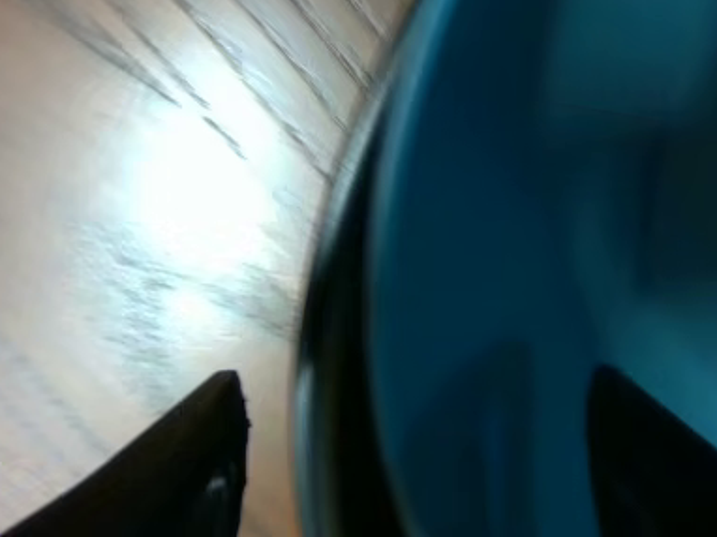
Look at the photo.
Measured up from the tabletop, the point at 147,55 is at 0 mm.
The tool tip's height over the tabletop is 34 mm.
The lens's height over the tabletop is 111 mm.
